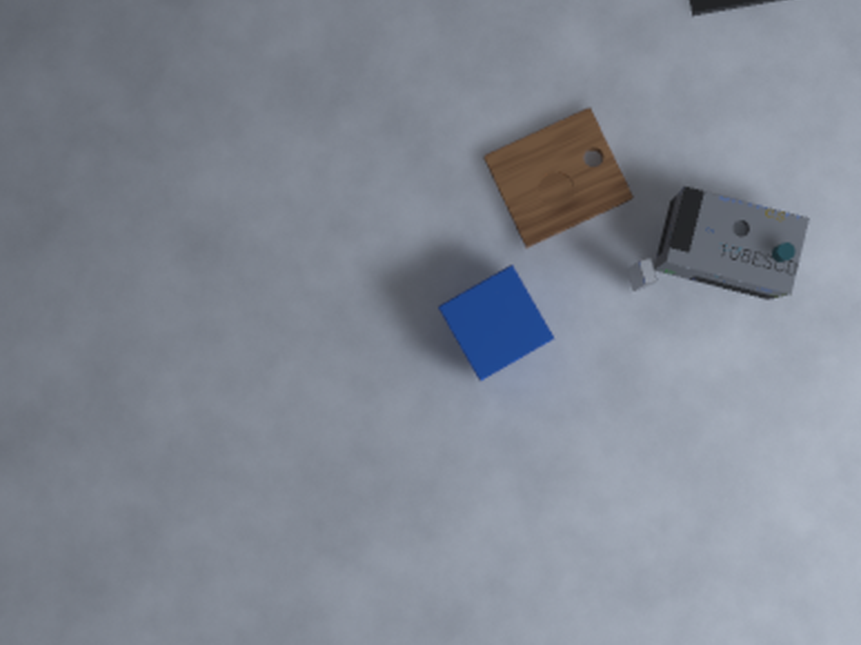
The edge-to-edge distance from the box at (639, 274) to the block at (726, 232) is 10mm.
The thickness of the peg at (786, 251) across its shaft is 12mm.
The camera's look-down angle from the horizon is 84 deg.
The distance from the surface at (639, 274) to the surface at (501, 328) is 105mm.
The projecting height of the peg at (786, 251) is 15mm.
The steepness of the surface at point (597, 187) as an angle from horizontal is 0 deg.
